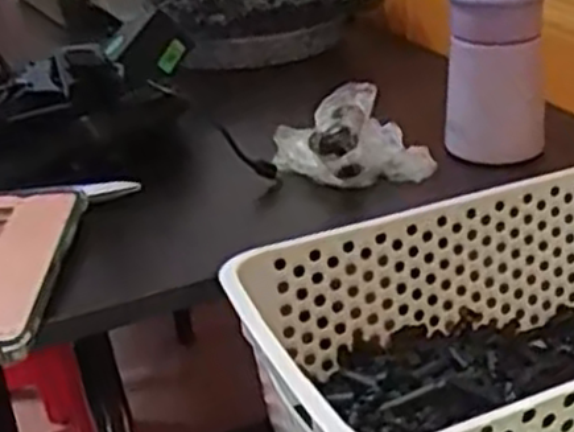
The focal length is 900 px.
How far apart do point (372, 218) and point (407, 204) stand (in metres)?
0.028

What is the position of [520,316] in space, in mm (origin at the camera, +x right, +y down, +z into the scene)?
(162, 70, 617)

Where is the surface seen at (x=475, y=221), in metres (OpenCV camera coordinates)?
(0.125, 0.004, 0.589)

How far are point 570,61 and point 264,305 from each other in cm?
33.6

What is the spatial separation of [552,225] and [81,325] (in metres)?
0.318

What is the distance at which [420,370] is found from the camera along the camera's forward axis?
0.495m

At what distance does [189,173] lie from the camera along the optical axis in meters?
0.747

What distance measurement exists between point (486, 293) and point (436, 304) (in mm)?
40

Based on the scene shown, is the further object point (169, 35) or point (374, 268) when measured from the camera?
point (169, 35)

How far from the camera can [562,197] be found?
0.611 meters

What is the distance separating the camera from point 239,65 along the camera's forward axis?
88.4 cm

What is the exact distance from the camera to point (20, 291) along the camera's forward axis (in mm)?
510

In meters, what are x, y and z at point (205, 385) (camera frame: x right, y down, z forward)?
(-0.139, 0.291, 1.593)

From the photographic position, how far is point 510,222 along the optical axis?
599 mm

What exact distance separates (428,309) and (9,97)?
13.73 inches

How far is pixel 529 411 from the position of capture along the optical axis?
0.388 meters

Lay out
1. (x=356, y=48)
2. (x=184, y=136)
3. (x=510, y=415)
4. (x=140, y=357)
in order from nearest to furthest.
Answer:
(x=510, y=415), (x=184, y=136), (x=356, y=48), (x=140, y=357)

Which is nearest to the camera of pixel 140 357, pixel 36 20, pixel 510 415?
pixel 510 415

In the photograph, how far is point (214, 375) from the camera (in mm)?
1588

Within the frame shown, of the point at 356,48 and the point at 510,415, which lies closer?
the point at 510,415

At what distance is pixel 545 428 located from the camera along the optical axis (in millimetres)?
398

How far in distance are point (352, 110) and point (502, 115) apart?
12.0 cm
